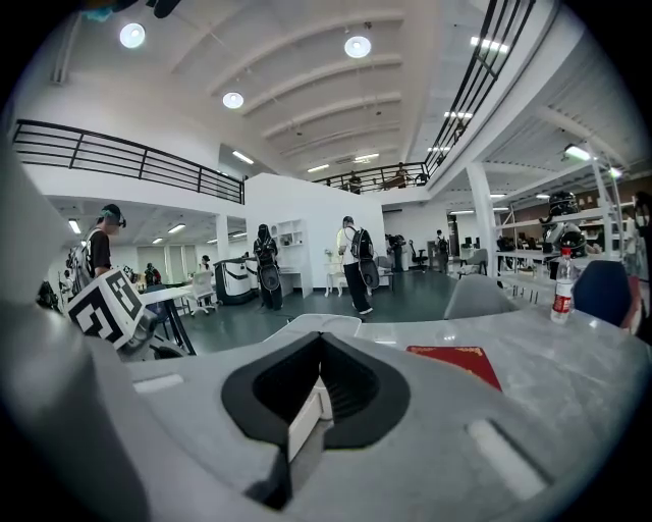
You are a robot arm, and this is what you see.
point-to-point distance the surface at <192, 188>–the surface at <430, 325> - 4.93 m
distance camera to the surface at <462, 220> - 5.09 m
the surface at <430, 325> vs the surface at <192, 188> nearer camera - the surface at <430, 325>
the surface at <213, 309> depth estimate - 2.90 m
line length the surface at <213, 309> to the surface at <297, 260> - 2.30 m
